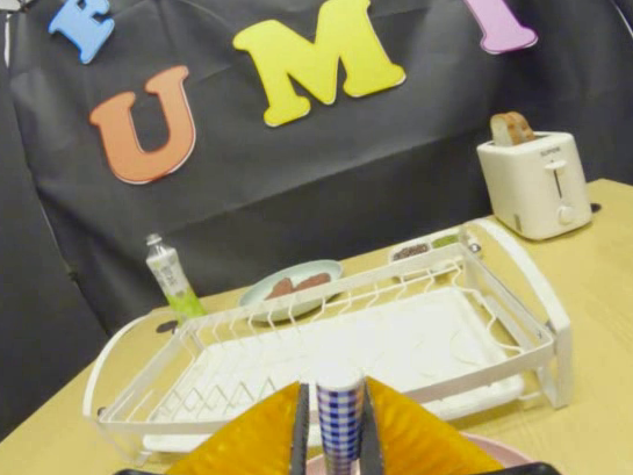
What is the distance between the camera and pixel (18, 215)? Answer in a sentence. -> Pixel (18, 215) sits about 79.4 cm away.
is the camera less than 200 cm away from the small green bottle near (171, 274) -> yes
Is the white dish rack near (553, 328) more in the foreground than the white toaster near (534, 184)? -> yes
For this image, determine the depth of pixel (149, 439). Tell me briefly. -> 28.2 cm or so.
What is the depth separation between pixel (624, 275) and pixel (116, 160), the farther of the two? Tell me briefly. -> 55.5 cm more distance.
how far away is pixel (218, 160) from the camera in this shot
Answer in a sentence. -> I'd say 86.0 cm.
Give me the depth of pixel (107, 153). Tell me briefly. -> Depth: 87.2 cm.
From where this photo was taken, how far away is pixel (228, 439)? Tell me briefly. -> Somewhere near 9.9 cm.
